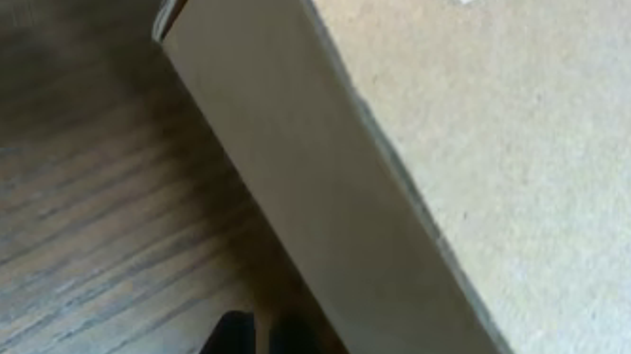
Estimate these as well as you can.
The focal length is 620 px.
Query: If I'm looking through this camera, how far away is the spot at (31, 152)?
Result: 14.7 centimeters
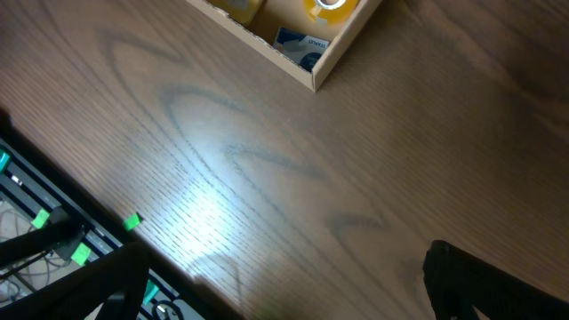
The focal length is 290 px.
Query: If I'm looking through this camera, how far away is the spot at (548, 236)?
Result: 29.1 centimeters
